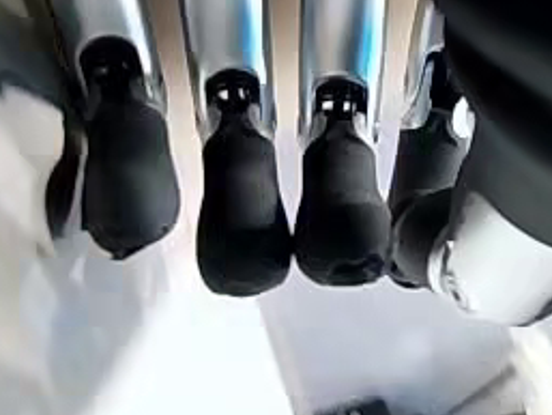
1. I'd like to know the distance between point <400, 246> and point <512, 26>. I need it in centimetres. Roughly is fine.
7 cm
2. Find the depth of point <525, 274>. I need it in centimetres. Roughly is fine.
10 cm
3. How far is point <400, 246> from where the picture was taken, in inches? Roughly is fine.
5 in
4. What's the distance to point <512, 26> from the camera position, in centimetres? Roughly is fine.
6 cm
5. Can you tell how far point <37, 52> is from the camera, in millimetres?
131 mm
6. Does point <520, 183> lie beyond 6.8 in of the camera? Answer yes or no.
No
